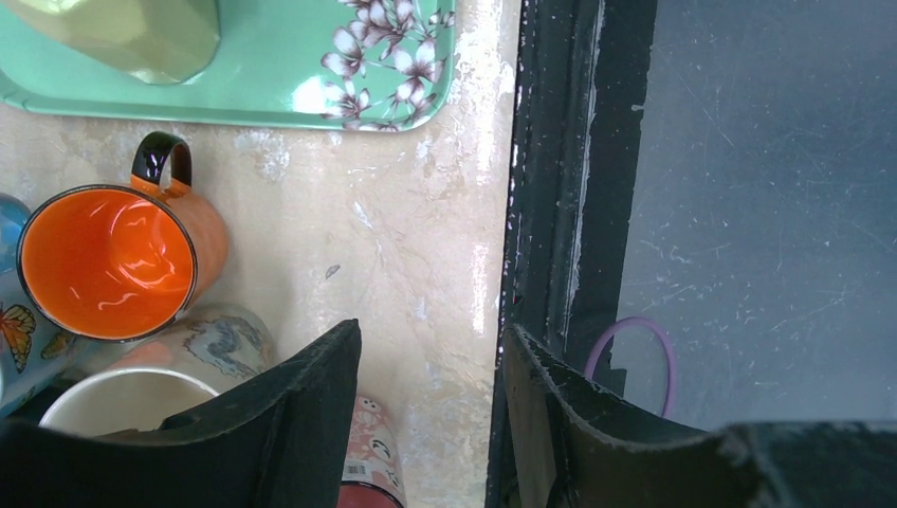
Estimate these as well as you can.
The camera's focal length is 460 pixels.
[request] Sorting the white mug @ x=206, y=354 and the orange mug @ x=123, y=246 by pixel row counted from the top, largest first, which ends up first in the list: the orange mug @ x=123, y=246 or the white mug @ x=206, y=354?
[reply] the white mug
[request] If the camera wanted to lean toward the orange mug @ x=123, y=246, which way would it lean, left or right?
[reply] left
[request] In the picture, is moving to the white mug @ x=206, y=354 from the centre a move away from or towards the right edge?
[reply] away from
